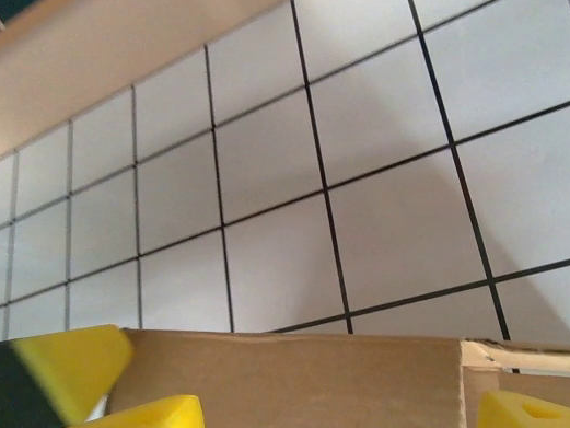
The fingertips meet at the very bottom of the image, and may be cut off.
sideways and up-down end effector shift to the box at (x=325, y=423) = Left: 3 mm; down: 35 mm.
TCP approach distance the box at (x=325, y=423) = 30 mm.
